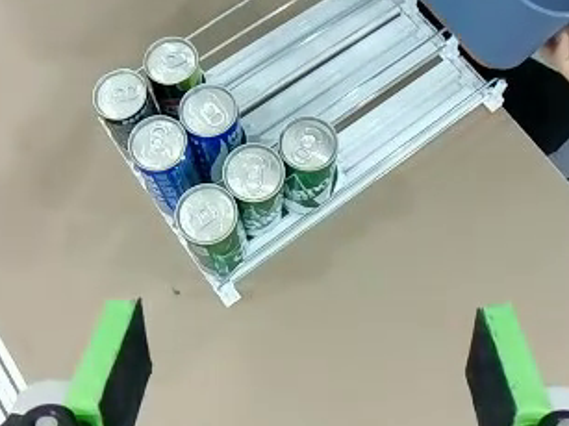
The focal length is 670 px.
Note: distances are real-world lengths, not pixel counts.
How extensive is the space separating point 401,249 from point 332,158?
167 mm

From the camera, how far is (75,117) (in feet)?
2.38

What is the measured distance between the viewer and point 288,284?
0.67 metres

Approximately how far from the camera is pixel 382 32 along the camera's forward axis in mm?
745

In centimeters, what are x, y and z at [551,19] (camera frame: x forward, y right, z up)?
(39.9, 17.5, 12.4)

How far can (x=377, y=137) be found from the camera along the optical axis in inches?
27.88

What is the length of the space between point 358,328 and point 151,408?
0.723 feet

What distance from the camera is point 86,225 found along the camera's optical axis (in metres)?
0.69

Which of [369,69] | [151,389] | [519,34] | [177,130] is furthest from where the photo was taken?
[369,69]

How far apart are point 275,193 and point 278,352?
0.18 meters

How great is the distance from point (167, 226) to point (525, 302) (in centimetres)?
38.0

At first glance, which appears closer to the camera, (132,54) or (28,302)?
(28,302)

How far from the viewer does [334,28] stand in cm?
74.7

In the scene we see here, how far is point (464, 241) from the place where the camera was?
68.0cm

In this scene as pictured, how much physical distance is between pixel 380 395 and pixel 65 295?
335mm

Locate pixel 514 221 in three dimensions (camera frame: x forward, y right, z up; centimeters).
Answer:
(68.6, 24.5, -1.2)

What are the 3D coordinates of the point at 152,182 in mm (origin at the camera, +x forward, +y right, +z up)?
(583, -116, 26)

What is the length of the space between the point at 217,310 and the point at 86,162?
0.22 metres

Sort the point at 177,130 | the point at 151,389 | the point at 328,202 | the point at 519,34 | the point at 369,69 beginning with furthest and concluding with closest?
the point at 369,69
the point at 328,202
the point at 151,389
the point at 177,130
the point at 519,34

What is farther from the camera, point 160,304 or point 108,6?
point 108,6

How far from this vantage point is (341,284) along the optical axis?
2.196ft

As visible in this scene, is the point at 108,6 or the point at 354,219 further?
the point at 108,6

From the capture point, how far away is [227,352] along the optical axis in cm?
65.2
